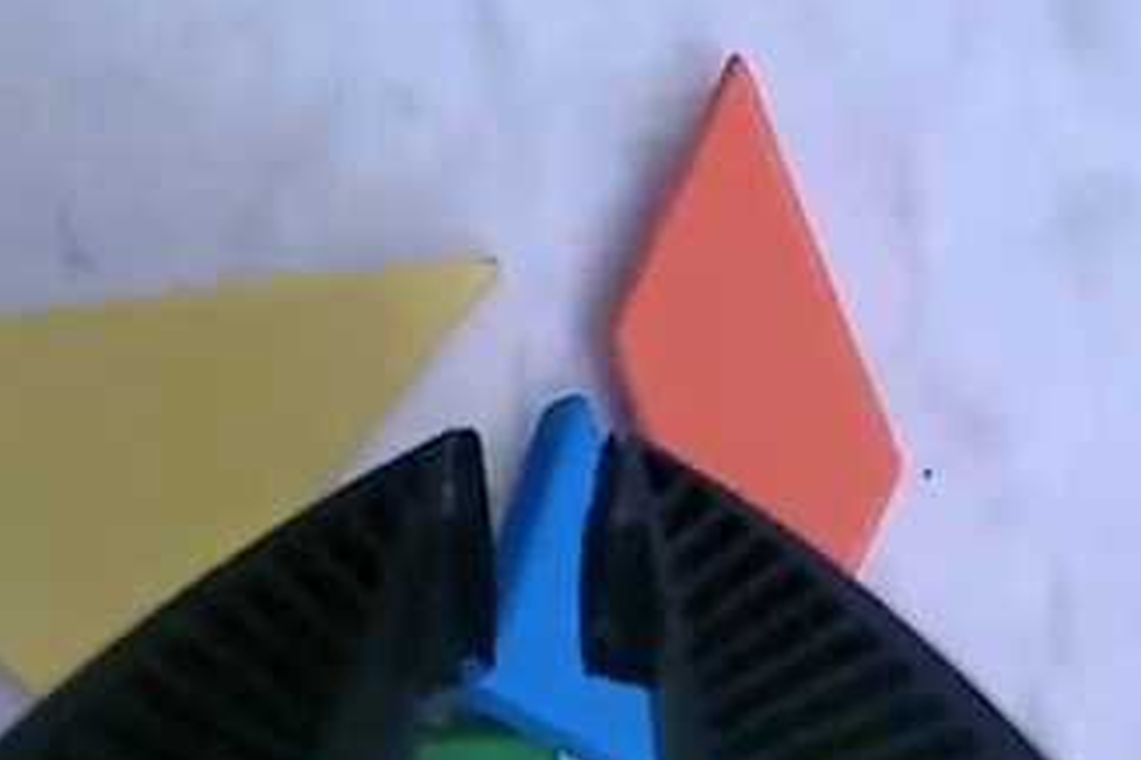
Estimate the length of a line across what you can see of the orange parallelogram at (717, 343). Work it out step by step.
True size ≈ 2.7 cm
Edges: (619, 382), (840, 295)
Apparent size = √((840 − 619)² + (382 − 295)²) = 238 px
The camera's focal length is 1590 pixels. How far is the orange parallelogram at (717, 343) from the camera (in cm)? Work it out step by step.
Distance = focal length × true size ÷ apparent size = 1590 × 2.7 ÷ 238 = 18.0 cm
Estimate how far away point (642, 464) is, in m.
0.13
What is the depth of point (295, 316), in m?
0.18
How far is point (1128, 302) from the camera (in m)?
0.18
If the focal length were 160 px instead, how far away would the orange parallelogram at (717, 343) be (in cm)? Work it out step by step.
Distance = focal length × true size ÷ apparent size = 160 × 2.7 ÷ 238 = 1.8 cm
